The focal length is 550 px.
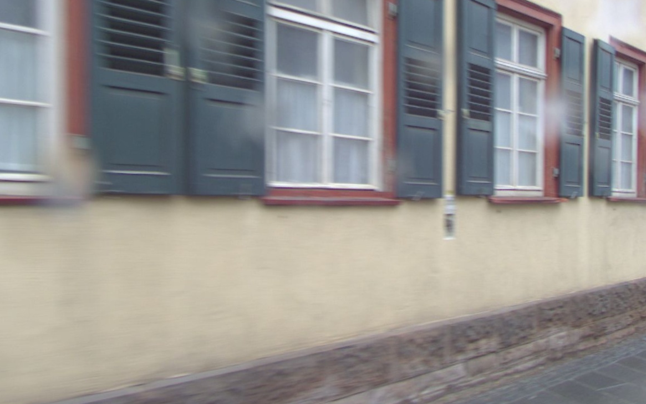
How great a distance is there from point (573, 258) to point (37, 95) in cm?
472

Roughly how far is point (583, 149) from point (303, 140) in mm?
3227

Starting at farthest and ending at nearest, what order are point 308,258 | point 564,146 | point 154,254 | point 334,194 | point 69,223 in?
point 564,146 > point 334,194 > point 308,258 > point 154,254 > point 69,223

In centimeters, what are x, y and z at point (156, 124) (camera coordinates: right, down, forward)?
(-80, -36, 270)

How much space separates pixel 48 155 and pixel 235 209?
0.95 m

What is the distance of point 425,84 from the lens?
12.7ft

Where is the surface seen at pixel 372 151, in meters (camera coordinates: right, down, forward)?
(0.35, -0.34, 3.83)

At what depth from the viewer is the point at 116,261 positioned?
104 inches

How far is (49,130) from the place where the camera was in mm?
2565

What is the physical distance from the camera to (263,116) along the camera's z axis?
10.1ft

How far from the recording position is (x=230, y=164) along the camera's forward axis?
294 centimetres

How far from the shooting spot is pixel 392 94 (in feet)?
12.4

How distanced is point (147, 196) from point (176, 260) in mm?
347

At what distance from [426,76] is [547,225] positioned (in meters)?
2.01

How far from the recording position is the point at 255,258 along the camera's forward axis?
312 centimetres

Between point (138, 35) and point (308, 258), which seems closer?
point (138, 35)

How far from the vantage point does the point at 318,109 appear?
355 centimetres

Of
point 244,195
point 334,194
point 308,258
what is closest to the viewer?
point 244,195

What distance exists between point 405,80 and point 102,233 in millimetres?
2188

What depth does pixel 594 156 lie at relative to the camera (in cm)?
551

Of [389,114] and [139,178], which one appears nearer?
[139,178]

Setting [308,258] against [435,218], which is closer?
[308,258]

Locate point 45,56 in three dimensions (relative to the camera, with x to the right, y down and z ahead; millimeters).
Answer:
(-1269, -640, 2561)
